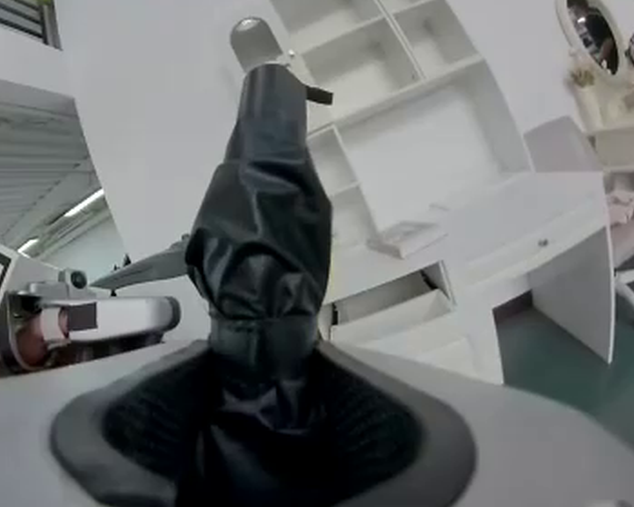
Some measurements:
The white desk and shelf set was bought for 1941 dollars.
1. What's the camera's distance to the spot at (415, 347) (centimetres)?
55.6 centimeters.
2. What's the distance to the point near (262, 224) from the camera position (centimetres)?
9.2 centimeters.
3. How far is the spot at (217, 0) from the point near (262, 224) (centimetres)?
180.8 centimeters.
4. how far away is the spot at (460, 57) from the camera in this shot
I need it in centimetres.
104.2 centimeters.
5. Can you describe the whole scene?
A black-covered arm rises from a pale base in the middle of a tilted, wide-angle view. Behind it is a white desk with an open drawer and empty shelves above. There is a ceiling with strip lights on the left and an oval mirror at the upper right.
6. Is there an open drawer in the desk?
Yes, a drawer in the desk is open.
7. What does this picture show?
It shows a robot arm wrapped in a black cover in front of white furniture with shelves and a drawer.
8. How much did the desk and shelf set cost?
1941 dollars
